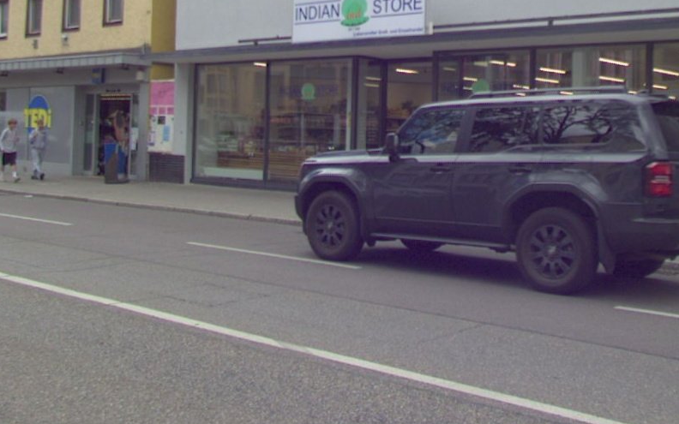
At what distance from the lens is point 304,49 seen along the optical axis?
17141 millimetres

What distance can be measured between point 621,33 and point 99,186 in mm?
14970

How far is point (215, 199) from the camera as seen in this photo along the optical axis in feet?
61.7

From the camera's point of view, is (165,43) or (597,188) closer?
(597,188)

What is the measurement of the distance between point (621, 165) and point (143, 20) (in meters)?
17.8

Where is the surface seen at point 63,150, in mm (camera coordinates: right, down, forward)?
(-8235, -1834, 25939)

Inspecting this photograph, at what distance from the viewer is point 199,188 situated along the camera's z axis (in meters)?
21.5

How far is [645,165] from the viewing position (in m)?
7.30

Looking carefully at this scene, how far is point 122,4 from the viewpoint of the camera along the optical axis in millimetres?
23573

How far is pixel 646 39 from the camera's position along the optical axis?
1332 centimetres

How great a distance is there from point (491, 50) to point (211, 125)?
357 inches

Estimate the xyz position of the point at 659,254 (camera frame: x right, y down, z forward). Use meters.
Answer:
(2.82, 0.36, 7.48)

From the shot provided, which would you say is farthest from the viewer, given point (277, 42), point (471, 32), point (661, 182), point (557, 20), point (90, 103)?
point (90, 103)

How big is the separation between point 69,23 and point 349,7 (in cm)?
1262

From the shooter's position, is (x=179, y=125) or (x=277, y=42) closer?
(x=277, y=42)

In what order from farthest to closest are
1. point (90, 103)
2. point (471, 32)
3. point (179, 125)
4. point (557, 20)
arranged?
1. point (90, 103)
2. point (179, 125)
3. point (471, 32)
4. point (557, 20)

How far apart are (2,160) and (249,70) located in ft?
23.0

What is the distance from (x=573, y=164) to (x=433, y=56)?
9820mm

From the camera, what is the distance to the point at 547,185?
26.0ft

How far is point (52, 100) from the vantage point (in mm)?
26364

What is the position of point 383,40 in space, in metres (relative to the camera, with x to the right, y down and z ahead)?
(0.83, -3.13, 15.80)

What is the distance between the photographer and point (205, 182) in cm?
2149
